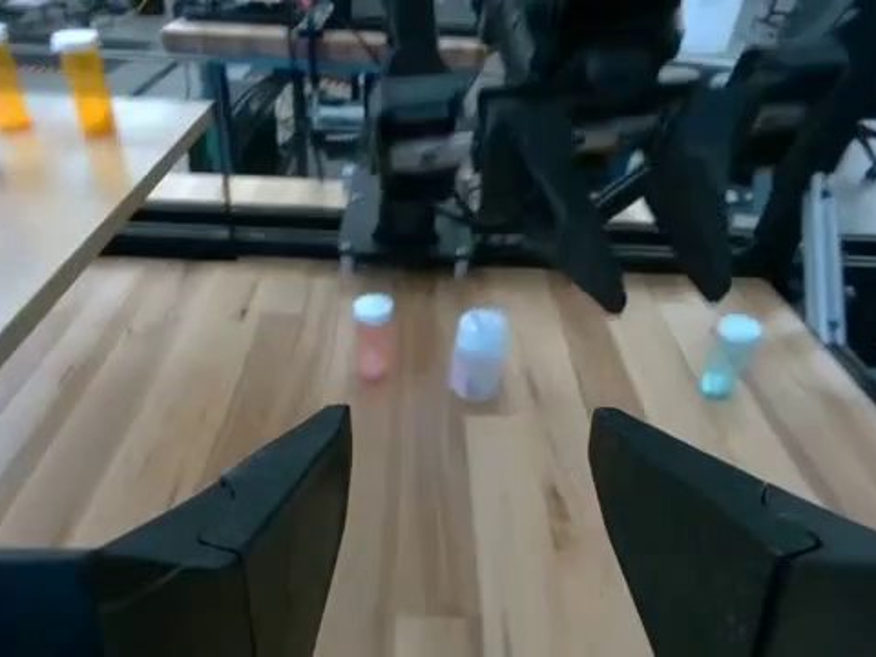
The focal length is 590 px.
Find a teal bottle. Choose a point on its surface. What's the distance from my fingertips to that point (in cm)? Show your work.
Where the fingertips would meet: at (484, 437), depth ~ 11.0 cm
Teal bottle: at (730, 356), depth ~ 41.7 cm
Forward = object depth - fingertip depth = 41.7 - 11.0 = 30.7 cm
Right of the fingertips ~ 20.4 cm
Down from the fingertips ~ -0.3 cm
Total distance = sqrt(forward**2 + right**2 + down**2) = sqrt(30.7**2 + 20.4**2 + (-0.3)**2) = 36.9 cm
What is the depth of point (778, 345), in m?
0.496
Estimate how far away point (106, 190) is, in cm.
33.2
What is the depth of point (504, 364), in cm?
45.8
